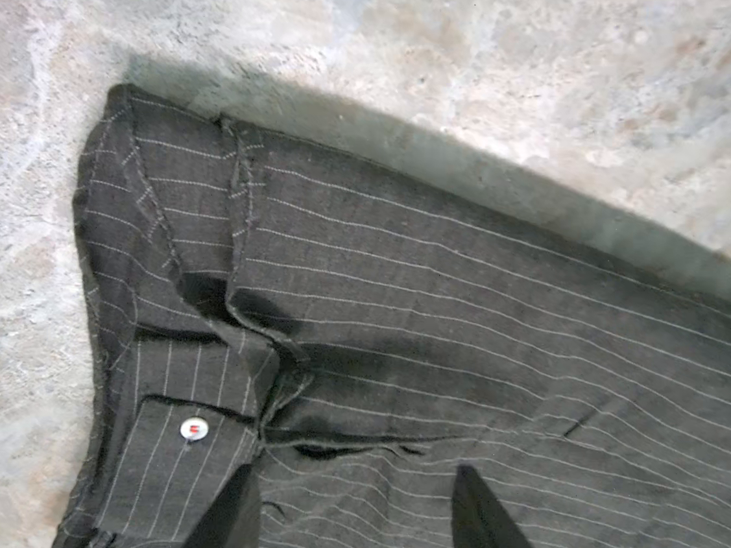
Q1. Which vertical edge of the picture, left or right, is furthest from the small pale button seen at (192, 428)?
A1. Right

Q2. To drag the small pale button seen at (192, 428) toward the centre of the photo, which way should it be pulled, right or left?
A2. Right

